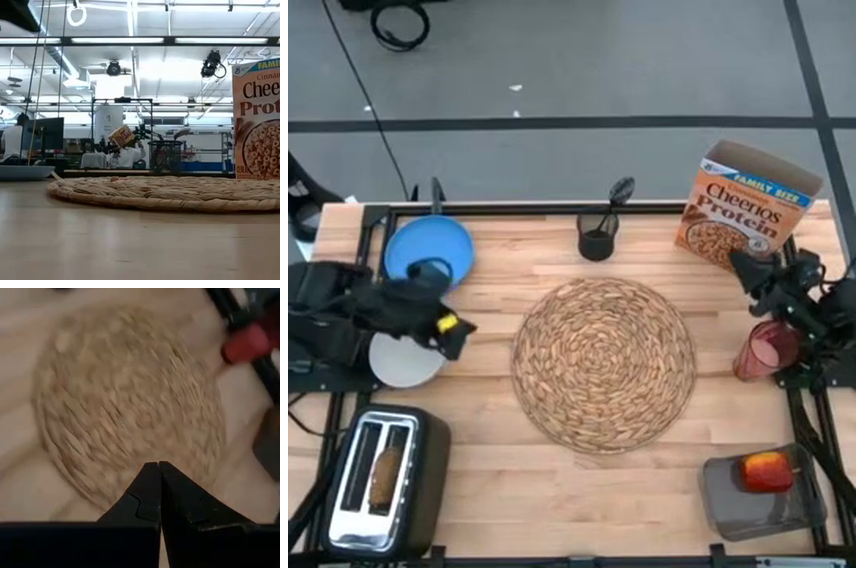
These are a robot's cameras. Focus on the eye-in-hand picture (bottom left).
the placemat located at column 129, row 404 left-right relation to gripper = left
forward gap from the gripper tips along the tool axis to the placemat located at column 129, row 404 (inches) = 11.5
